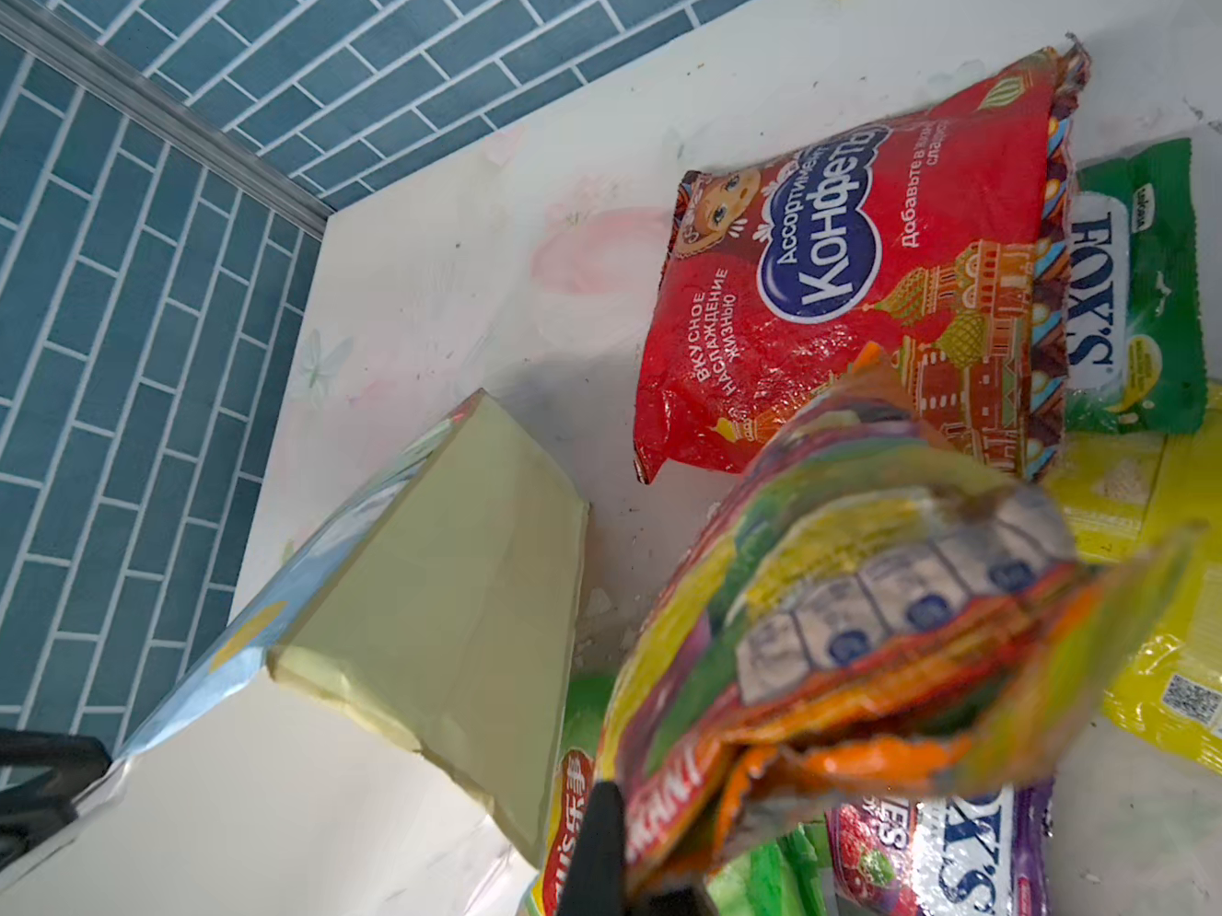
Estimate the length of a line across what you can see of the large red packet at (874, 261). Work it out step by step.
Actual span ≈ 20.8 cm
Endpoints: (665, 265), (1068, 259)
Span in pixels = √((1068 - 665)² + (265 - 259)²) = 403 px
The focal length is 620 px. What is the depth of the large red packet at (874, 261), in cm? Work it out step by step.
Distance from the camera = focal length · actual span / span in pixels = 620 · 20.8 / 403 = 32.0 cm
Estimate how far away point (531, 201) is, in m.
0.605
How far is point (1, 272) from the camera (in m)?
0.580
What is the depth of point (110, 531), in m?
0.643
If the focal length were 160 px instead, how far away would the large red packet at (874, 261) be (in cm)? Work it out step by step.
Distance from the camera = focal length · actual span / span in pixels = 160 · 20.8 / 403 = 8.3 cm
